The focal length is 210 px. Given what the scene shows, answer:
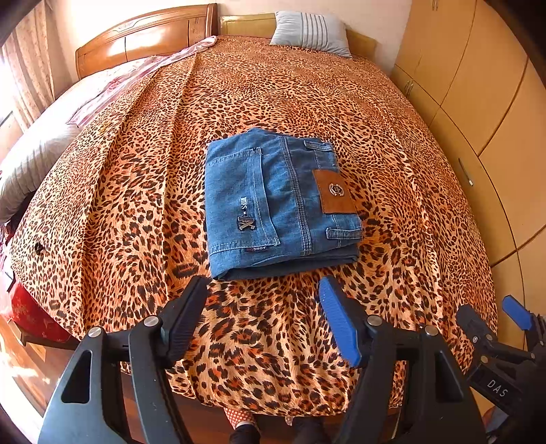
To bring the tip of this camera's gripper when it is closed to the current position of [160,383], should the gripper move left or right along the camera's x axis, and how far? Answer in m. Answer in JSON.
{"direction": "left", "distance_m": 0.031}

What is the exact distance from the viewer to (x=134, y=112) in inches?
19.05

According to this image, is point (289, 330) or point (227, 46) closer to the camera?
point (289, 330)

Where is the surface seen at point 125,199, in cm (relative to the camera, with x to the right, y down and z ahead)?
(-25.4, -4.6, 31.9)

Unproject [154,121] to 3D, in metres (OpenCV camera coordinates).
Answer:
(-0.295, -0.274, 0.450)

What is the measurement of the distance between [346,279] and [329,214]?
3.67 inches

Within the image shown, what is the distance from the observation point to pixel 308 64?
75.2cm

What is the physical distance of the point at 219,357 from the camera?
20.8 cm

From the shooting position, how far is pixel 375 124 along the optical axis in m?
0.497

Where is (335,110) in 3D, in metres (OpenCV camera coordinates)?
(0.201, -0.330, 0.513)

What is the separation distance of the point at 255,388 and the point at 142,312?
17.2 cm

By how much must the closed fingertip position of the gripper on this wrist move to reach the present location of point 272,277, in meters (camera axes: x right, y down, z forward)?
(0.009, 0.032, 0.134)

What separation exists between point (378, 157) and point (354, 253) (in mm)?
275

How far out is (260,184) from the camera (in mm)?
285

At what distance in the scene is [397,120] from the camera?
1.765 feet

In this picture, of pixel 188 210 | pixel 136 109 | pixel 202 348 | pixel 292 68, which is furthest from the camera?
pixel 292 68

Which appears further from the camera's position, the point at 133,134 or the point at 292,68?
the point at 292,68

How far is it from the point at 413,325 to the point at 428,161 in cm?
46.3

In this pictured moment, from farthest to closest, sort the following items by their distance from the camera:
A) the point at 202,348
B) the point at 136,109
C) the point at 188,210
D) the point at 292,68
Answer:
1. the point at 292,68
2. the point at 136,109
3. the point at 188,210
4. the point at 202,348

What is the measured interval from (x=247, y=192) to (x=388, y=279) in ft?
0.798

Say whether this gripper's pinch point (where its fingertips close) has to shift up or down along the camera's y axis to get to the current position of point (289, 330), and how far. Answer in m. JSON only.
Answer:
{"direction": "down", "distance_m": 0.093}

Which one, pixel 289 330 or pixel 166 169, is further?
pixel 166 169

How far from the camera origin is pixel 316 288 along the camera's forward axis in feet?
0.858

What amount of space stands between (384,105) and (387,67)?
1.259 metres

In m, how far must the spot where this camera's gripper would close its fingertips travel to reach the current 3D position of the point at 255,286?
0.135

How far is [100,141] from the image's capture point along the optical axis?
1.335ft

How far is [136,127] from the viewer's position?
0.439 metres
